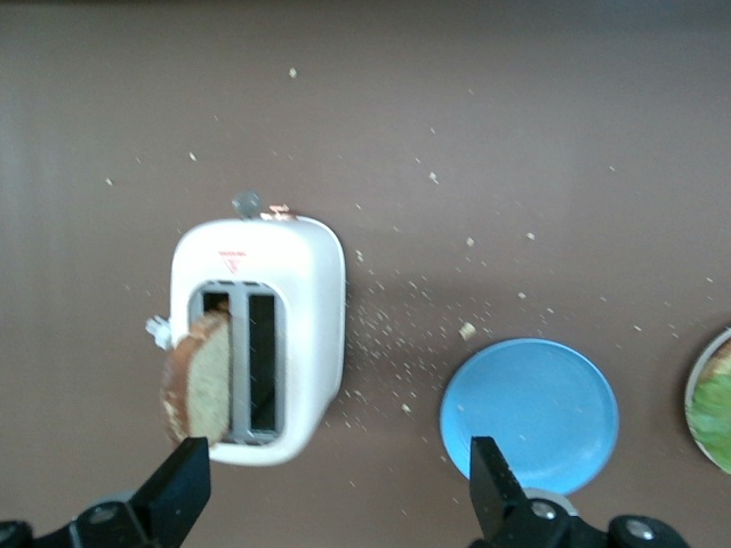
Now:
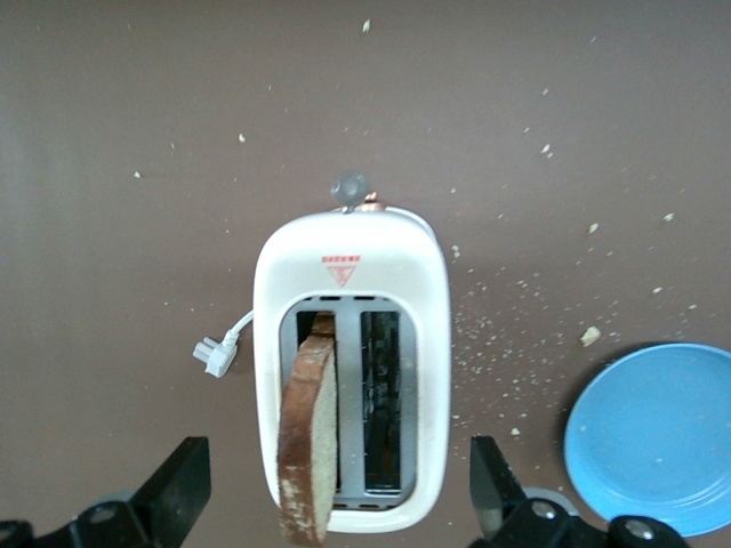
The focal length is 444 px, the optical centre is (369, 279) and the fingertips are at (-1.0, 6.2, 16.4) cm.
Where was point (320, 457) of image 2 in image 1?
[204, 395]
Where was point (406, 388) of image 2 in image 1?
[279, 353]
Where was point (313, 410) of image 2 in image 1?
[193, 357]
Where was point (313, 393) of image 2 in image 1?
[195, 345]
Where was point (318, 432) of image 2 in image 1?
[200, 375]
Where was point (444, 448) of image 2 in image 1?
[313, 403]
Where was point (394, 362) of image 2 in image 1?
[274, 333]
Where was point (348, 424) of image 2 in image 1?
[238, 378]
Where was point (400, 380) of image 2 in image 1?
[275, 347]
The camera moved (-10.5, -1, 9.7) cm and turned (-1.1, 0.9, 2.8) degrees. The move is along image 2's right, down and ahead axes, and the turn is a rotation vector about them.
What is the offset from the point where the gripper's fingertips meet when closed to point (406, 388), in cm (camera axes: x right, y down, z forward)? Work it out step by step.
In image 1: (279, 353)
Lens distortion: small
Corrected for the turn = (279, 353) rotated by (1.1, -0.9, -2.8) degrees = (276, 349)
Parallax in x = 276 - 406 = -130 px
Pixels from centre = 276 - 369 = -93 px
Depth = (focal length · move right - pixels from centre · move ahead) / parallax = (444 · (-10.5) - (-93) · 9.7) / (-130) = (-4662 - (-902.1)) / (-130) = -3759.9 / (-130) = 28.9 cm
Right of the camera = (x - centre x) · depth / focal length = (406 - 369) · 28.9 / 444 = 2.4 cm
Down from the camera = (y - centre y) · depth / focal length = (388 - 279) · 28.9 / 444 = 7.1 cm
From the fingertips = (right, down, depth) - fingertips = (2.4, 7.1, 28.9) - (-1.0, 6.2, 16.4) = (3.4, 0.9, 12.5) cm
Between the fingers? no
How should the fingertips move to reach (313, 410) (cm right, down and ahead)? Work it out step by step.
In image 1: (193, 357)
Lens distortion: small
Corrected for the turn = (193, 357) rotated by (1.1, -0.9, -2.8) degrees = (189, 357)
Parallax in x = 189 - 313 = -124 px
Pixels from centre = 189 - 369 = -180 px
Depth = (focal length · move right - pixels from centre · move ahead) / parallax = (444 · (-10.5) - (-180) · 9.7) / (-124) = (-4662 - (-1746)) / (-124) = -2916 / (-124) = 23.5 cm
Right of the camera = (x - centre x) · depth / focal length = (313 - 369) · 23.5 / 444 = -3.0 cm
Down from the camera = (y - centre y) · depth / focal length = (410 - 279) · 23.5 / 444 = 6.9 cm
From the fingertips = (right, down, depth) - fingertips = (-3.0, 6.9, 23.5) - (-1.0, 6.2, 16.4) = (-2.0, 0.7, 7.1) cm
Between the fingers? no
